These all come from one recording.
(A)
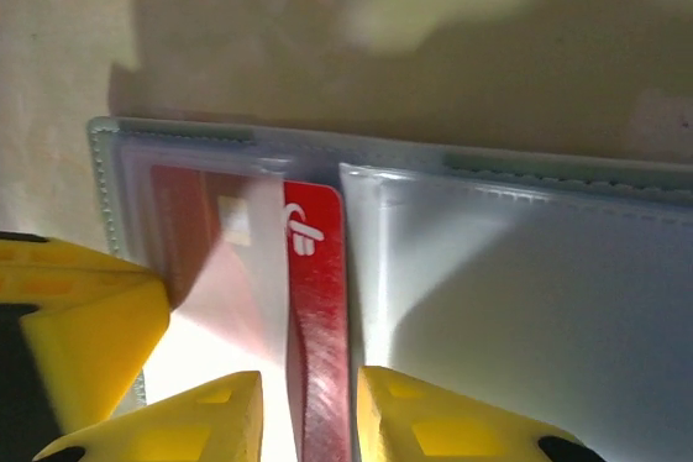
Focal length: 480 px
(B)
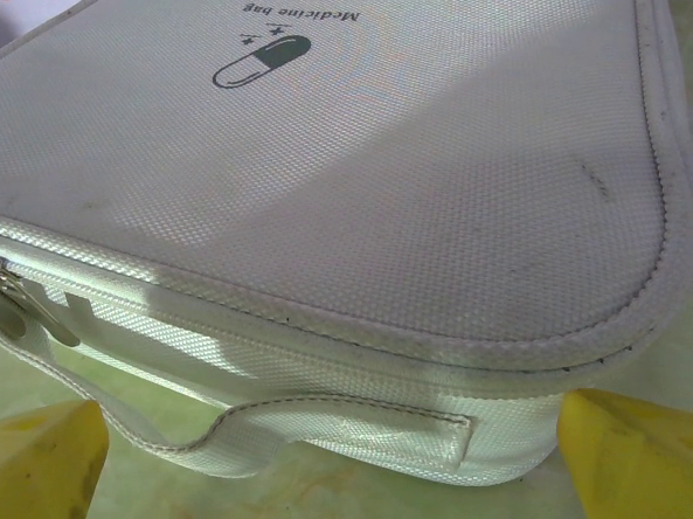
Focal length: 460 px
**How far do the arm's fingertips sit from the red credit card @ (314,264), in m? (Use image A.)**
Estimated at 0.024 meters.

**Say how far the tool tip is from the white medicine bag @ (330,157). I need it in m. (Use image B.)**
0.064 meters away.

